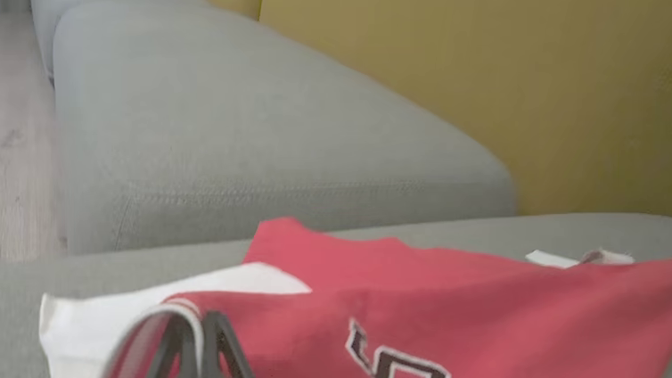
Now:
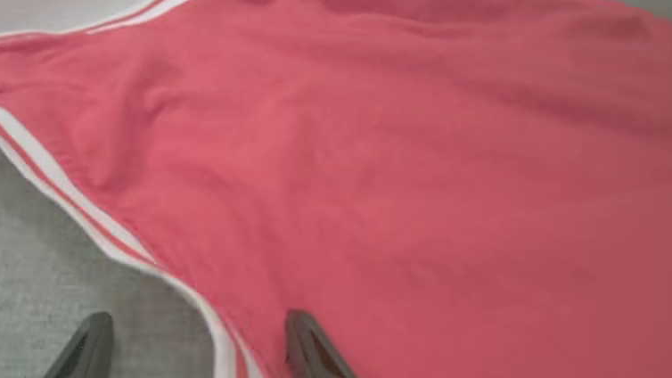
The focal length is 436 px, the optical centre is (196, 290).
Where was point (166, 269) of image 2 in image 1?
moved
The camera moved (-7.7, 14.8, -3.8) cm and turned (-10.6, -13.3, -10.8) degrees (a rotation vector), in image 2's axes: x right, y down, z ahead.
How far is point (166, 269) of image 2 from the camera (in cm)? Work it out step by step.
In image 1: it moved, so can't triangulate
Depth ≈ 10.7 cm
